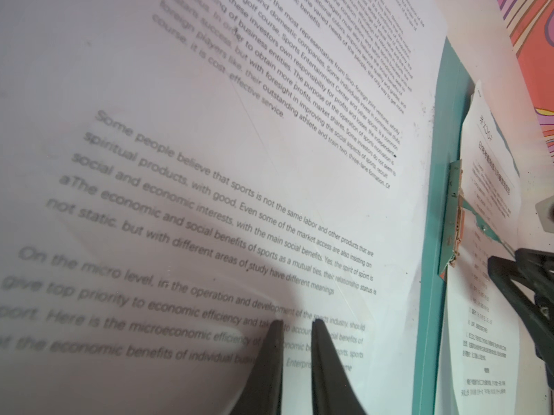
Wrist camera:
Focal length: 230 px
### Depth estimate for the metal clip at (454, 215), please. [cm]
Close to 18.5 centimeters.

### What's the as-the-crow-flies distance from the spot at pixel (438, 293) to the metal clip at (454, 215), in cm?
Straight line: 6.2 centimeters.

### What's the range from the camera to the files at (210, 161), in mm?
Somewhere near 89 millimeters.

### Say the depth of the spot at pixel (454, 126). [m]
It's about 0.208 meters away.

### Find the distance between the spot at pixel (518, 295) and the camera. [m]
About 0.145 meters.

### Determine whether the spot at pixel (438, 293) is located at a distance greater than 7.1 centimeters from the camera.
yes

